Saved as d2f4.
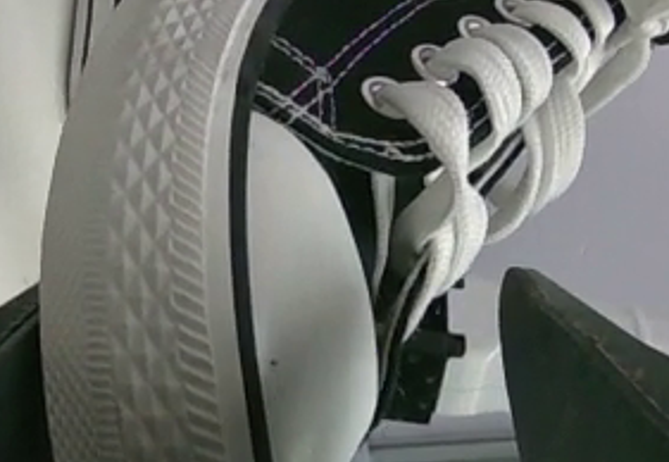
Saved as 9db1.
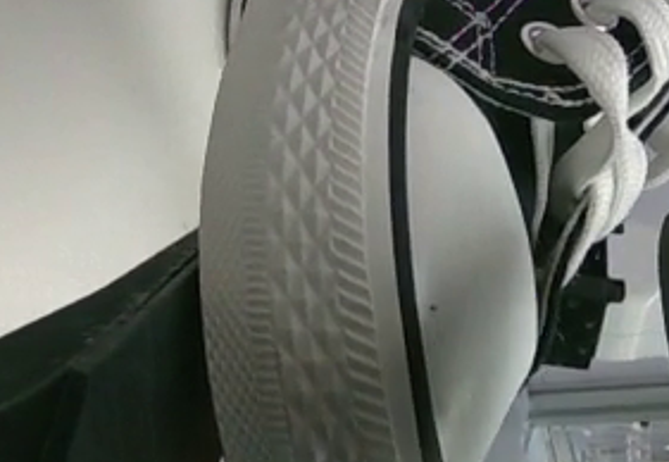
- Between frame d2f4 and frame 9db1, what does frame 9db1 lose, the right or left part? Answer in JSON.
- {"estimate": "right"}
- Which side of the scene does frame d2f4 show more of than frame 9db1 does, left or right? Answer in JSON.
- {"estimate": "right"}
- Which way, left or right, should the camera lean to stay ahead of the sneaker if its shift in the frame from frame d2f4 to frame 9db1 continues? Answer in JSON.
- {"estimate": "right"}
